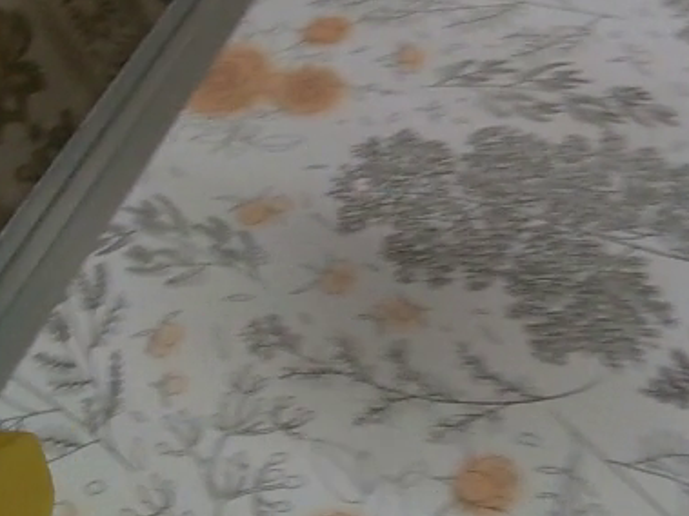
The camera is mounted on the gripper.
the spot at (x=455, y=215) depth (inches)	11.3
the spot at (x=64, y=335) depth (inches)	11.2
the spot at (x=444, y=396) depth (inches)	10.0
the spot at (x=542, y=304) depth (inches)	10.4
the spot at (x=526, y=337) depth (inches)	10.2
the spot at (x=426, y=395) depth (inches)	10.0
